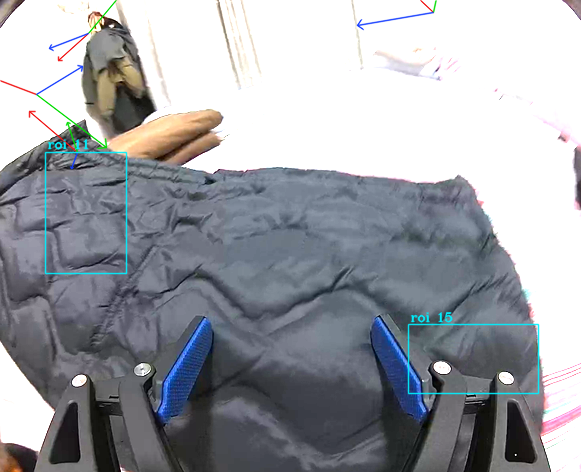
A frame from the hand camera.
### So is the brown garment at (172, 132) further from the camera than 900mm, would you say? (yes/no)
No

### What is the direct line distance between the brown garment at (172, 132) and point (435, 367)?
Somewhere around 547mm.

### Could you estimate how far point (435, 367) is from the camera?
Somewhere near 65mm.

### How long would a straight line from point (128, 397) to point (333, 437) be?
Roughly 90mm.

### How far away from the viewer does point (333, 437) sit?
Depth: 85mm.

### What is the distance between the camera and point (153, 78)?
Point (153, 78) sits about 1355mm away.

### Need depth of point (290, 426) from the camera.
It's about 90mm away.

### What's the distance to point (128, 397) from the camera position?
Its depth is about 50mm.

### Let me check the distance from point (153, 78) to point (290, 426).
Around 2066mm.

